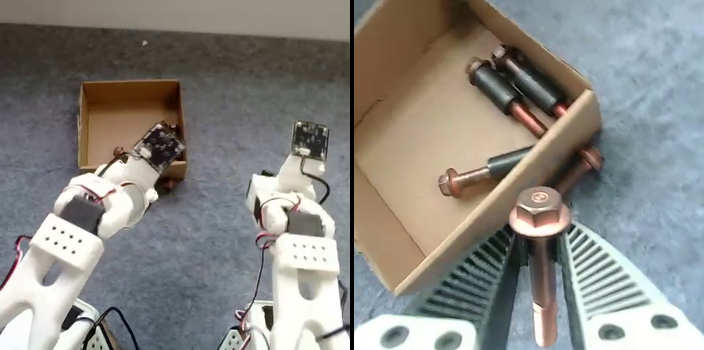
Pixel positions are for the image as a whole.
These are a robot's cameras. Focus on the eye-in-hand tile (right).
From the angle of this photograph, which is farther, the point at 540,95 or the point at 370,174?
the point at 370,174

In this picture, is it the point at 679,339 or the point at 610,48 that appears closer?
the point at 679,339

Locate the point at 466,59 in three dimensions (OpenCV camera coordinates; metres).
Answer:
(-0.048, -0.089, 0.258)

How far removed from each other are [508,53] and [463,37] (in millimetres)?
54

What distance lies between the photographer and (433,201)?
0.242 m

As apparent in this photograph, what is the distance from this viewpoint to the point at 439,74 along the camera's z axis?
0.262 metres

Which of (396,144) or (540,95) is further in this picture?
(396,144)

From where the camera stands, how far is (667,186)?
197 mm

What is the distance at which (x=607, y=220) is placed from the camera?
0.671 ft

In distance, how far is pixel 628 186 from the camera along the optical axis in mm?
204

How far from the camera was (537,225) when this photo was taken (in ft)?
0.378

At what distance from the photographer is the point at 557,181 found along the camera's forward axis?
22.1cm

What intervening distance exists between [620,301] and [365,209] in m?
0.194

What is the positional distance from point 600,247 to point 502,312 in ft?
0.117

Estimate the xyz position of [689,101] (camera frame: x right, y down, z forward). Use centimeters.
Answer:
(10.1, -4.6, 20.3)

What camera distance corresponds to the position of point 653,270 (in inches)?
7.52

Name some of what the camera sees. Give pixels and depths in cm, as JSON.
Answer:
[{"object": "cardboard box", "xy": [499, 211], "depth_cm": 19.1}]

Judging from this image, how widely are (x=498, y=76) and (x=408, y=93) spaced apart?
81 mm
